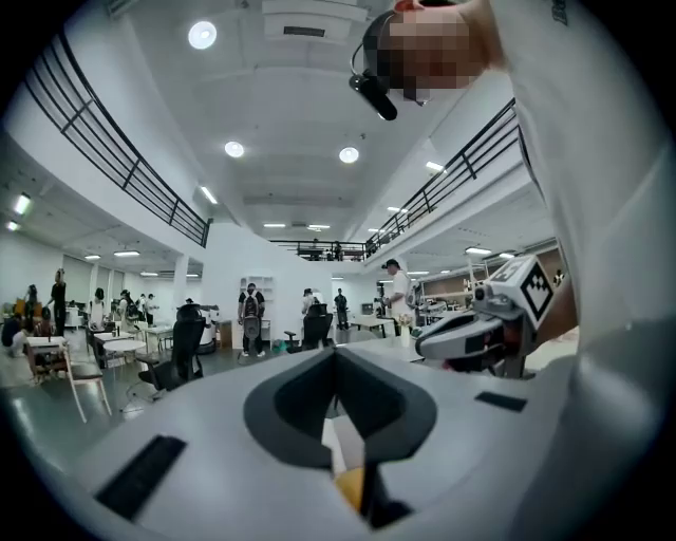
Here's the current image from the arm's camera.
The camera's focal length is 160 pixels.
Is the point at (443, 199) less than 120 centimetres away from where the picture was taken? No.
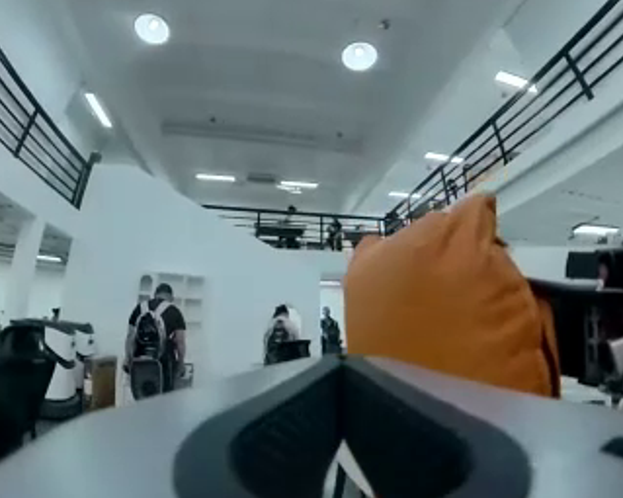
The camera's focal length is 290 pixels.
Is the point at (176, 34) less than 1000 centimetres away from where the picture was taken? Yes.
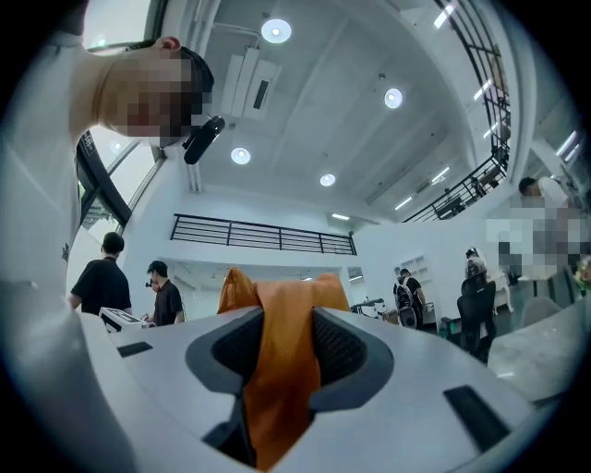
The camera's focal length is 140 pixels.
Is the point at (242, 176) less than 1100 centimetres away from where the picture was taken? Yes.
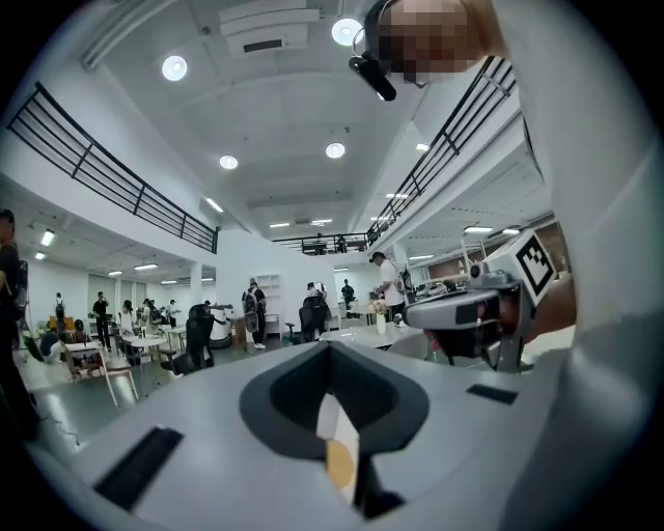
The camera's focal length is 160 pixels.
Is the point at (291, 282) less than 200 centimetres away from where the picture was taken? No.
